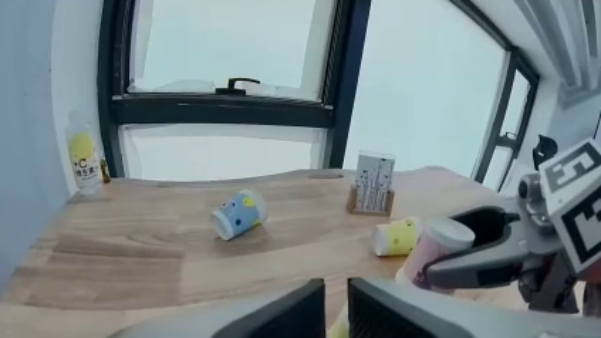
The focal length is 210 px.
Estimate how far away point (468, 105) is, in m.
1.428
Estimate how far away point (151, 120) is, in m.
0.628
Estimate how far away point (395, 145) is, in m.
1.218
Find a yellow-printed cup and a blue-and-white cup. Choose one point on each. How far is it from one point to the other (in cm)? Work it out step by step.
Yellow-printed cup: pixel (391, 239), depth ≈ 34.1 cm
Blue-and-white cup: pixel (243, 210), depth ≈ 34.6 cm
Gap across the image ≈ 25.3 cm
Depth gap = 34.6 - 34.1 = 0.5 cm
Total distance = √(gap across the image² + depth gap²) = √(25.3² + 0.5²) = 25.3 cm
